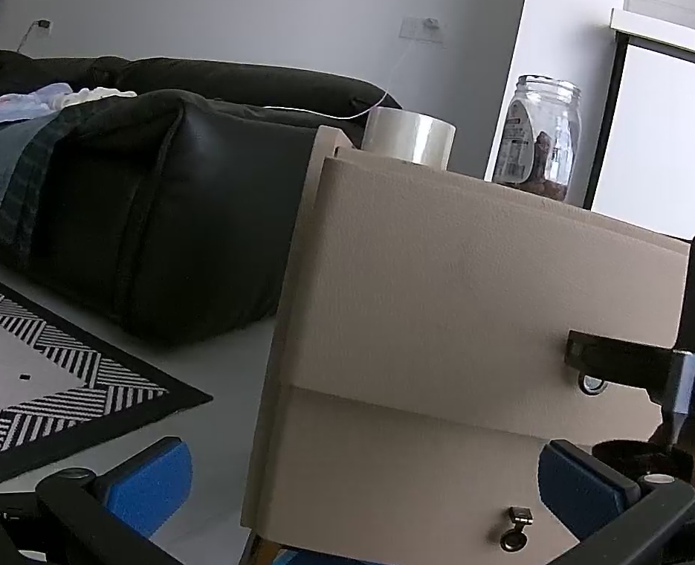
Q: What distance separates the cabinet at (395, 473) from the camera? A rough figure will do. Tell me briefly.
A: I'd estimate 0.41 metres.
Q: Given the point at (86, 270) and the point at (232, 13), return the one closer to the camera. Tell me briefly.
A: The point at (86, 270) is closer.
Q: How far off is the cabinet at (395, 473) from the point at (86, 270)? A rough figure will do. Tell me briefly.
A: My estimate is 0.91 metres.
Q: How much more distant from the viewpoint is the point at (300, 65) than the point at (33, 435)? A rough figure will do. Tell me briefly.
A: Depth difference is 1.41 metres.
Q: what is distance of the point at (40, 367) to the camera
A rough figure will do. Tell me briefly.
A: Maybe 0.86 metres.
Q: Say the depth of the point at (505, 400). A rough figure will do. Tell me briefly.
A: Close to 0.38 metres.
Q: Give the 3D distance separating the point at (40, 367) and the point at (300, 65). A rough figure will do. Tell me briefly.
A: roughly 1.61 metres
